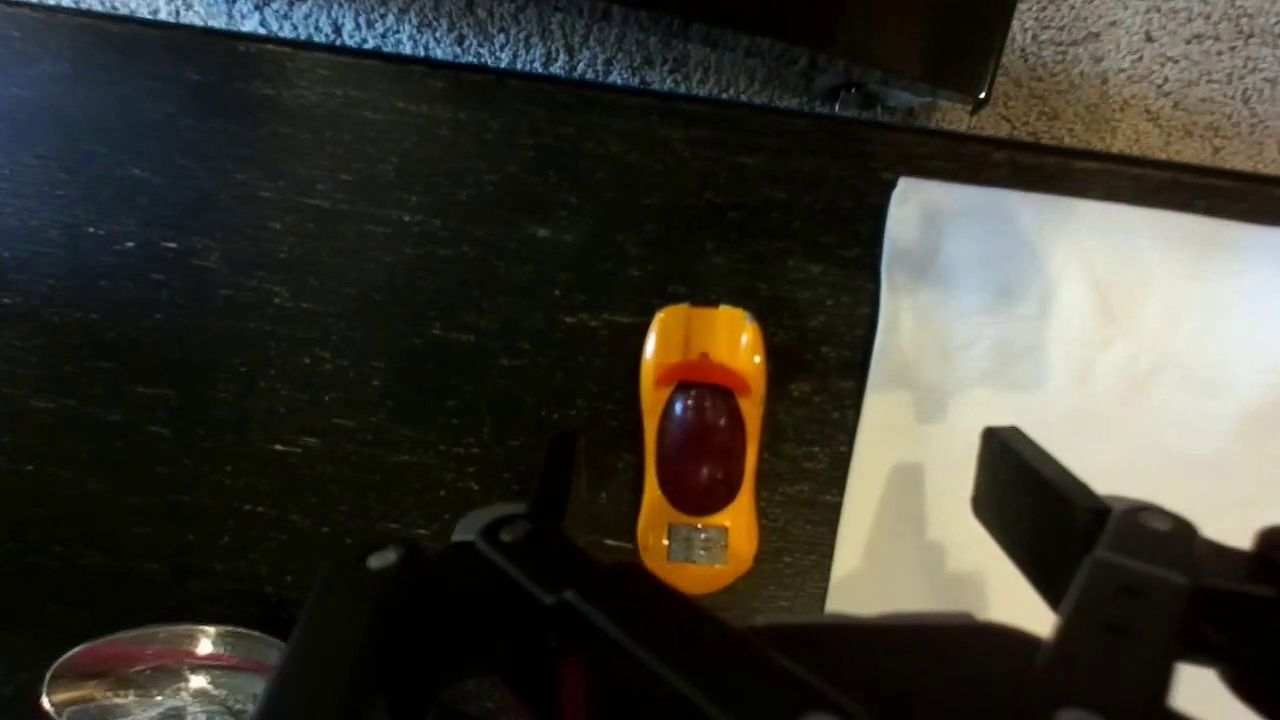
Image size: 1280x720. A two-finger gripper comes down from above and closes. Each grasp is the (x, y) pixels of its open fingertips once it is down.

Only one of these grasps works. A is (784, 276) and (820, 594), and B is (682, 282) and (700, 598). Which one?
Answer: B

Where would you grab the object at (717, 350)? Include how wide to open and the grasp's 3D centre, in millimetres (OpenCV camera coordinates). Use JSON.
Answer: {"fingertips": [[602, 440], [803, 445]], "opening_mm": 51, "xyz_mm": [14, 20, 187]}

